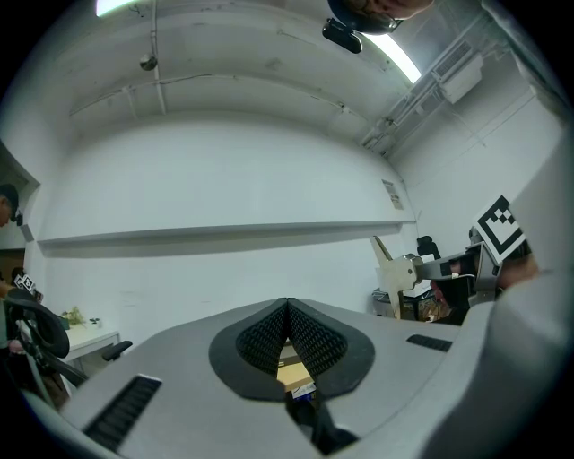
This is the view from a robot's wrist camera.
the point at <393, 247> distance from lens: 1.66 m
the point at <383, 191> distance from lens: 1.79 m
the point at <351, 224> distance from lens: 1.40 m
